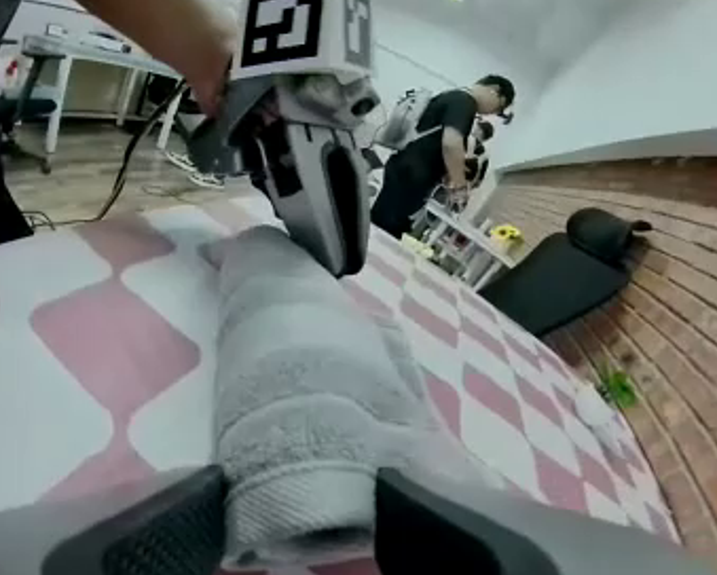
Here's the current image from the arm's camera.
* **camera depth of the spot at pixel (366, 64):** 0.20 m
* **camera depth of the spot at pixel (204, 563):** 0.06 m
* **true distance the spot at pixel (178, 307) to the spot at pixel (491, 286):** 1.24 m
* **the spot at pixel (366, 64) distance from the spot at pixel (204, 563):** 0.27 m
* **far object the spot at pixel (178, 307) vs the spot at pixel (504, 377):** the spot at pixel (504, 377)
* **the spot at pixel (443, 70) range from camera:** 3.86 m
* **the spot at pixel (491, 286) camera depth:** 1.24 m
